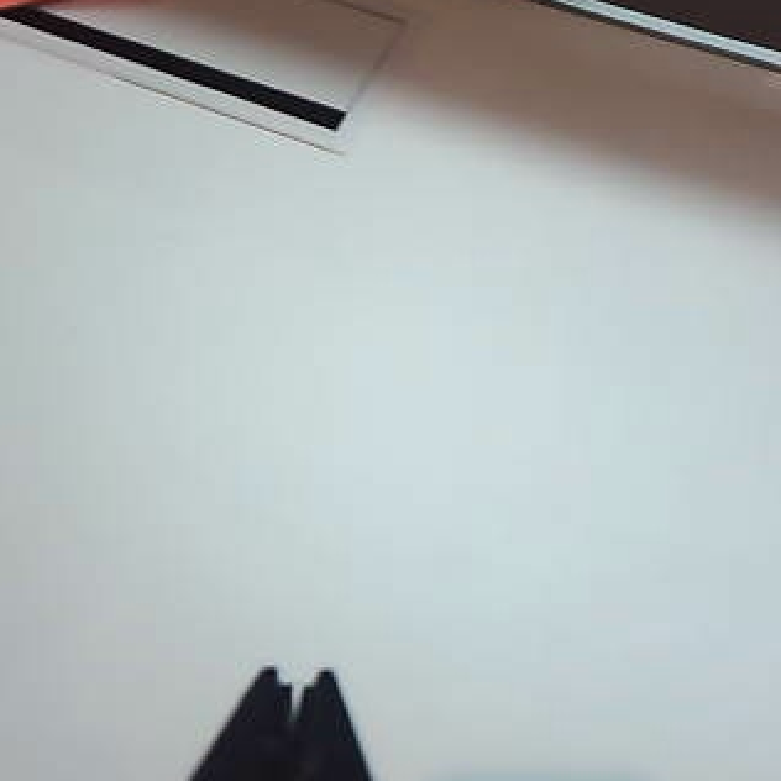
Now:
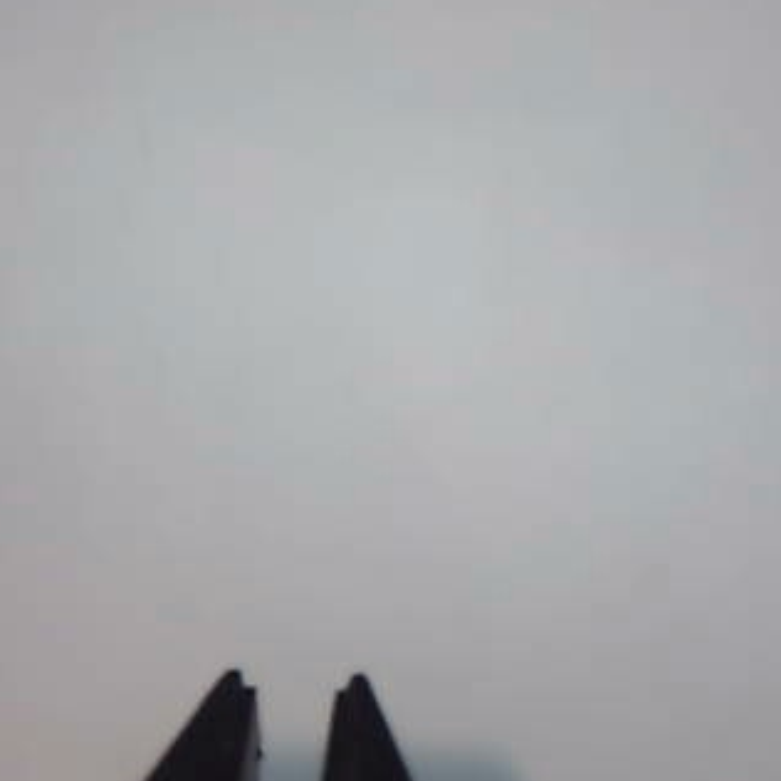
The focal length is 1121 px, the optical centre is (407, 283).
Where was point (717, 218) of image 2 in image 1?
out of view
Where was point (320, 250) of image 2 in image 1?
out of view
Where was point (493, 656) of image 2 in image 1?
out of view
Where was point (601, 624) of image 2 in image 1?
out of view
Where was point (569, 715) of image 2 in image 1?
out of view
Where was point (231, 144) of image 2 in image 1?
out of view
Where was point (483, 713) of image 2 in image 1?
out of view
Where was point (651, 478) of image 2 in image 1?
out of view
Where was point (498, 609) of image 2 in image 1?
out of view
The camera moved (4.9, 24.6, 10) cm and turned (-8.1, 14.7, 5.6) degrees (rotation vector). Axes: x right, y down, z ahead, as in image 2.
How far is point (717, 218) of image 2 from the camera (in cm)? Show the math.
Match in image 1: out of view, so can't triangulate
Depth ≈ 33.3 cm
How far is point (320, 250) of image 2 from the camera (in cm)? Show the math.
Match in image 1: out of view, so can't triangulate
Depth ≈ 30.4 cm
